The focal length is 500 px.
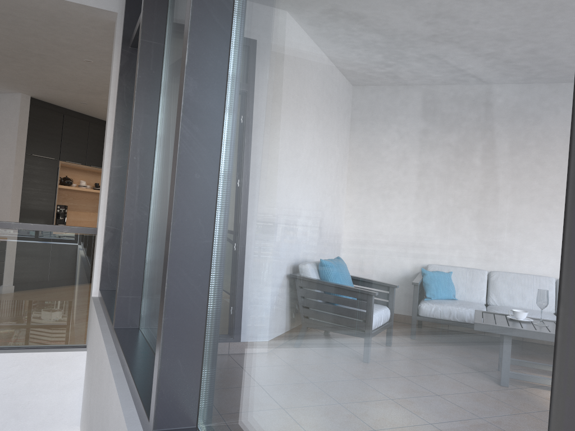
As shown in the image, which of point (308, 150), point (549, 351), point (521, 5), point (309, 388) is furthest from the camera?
point (308, 150)

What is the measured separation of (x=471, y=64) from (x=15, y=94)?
744cm

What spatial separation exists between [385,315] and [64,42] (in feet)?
15.3

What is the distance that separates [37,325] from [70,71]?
3.02 m

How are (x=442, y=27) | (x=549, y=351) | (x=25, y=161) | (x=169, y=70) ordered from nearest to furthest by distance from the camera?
(x=549, y=351) → (x=442, y=27) → (x=169, y=70) → (x=25, y=161)

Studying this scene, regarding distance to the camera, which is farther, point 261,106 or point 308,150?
point 261,106

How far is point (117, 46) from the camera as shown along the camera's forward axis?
3.68 m

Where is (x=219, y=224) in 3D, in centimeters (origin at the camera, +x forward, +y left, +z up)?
(138, 19, -3)

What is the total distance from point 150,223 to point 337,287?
1.89m

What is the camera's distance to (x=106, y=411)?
2044 millimetres

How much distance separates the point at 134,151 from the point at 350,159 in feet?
6.43

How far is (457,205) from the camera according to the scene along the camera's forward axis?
544 millimetres

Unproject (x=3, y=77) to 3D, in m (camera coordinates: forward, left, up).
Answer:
(5.93, 3.39, 1.64)

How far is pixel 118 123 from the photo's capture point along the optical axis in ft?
11.9

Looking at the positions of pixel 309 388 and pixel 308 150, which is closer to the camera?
pixel 309 388

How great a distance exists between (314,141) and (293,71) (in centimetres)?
20

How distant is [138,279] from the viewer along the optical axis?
2526 mm

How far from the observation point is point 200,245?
1396 mm

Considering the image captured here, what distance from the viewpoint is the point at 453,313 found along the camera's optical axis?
21.1 inches

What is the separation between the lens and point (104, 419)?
6.95 ft

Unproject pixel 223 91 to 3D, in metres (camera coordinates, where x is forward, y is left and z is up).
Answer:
(1.41, 0.18, 0.35)

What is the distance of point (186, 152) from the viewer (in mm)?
1375
